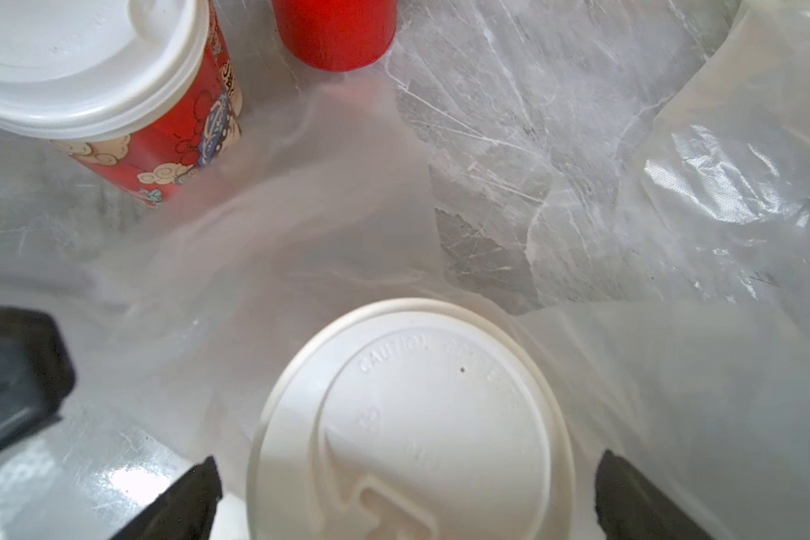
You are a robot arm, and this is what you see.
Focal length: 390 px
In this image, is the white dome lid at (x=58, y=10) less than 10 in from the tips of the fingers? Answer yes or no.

Yes.

